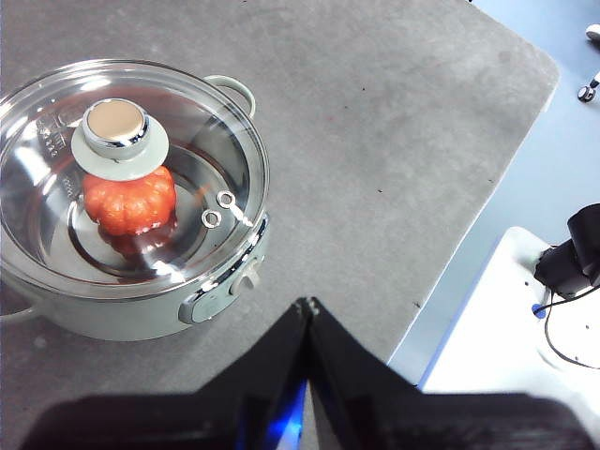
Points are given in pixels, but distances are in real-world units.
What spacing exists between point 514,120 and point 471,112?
77mm

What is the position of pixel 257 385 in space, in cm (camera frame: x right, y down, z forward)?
(-0.9, 3.0, 8.1)

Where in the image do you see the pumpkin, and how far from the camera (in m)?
(130, 202), 0.374 m

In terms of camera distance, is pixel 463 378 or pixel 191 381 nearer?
pixel 191 381

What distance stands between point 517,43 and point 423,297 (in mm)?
582

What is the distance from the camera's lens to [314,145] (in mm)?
598

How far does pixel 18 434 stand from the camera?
1.241ft

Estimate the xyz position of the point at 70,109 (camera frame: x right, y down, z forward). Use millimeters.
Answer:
(-217, -107, 394)

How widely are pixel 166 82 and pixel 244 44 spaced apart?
0.914 feet

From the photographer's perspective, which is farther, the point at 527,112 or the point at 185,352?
the point at 527,112

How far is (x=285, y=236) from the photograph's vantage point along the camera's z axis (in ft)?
1.71

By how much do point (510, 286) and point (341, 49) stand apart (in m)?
0.45

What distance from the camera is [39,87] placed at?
14.89 inches

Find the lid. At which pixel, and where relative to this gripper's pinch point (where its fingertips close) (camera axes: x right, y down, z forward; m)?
[188,141], offset (-0.124, -0.116, 0.317)

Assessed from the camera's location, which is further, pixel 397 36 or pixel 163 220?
pixel 397 36

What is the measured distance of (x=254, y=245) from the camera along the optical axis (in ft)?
1.24

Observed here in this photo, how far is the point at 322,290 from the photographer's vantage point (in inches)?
19.65

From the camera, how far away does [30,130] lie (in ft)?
1.23

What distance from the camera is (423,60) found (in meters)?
0.73
